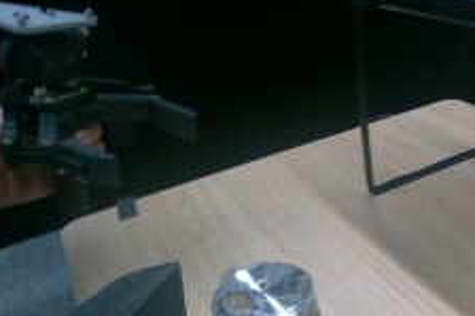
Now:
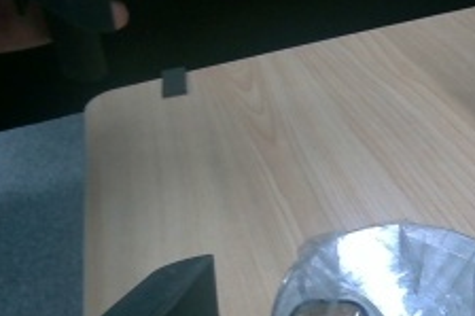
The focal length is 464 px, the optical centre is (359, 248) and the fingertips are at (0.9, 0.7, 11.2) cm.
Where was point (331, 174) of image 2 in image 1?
[244, 257]
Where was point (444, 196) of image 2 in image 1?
[317, 260]
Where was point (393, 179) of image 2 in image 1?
[284, 254]
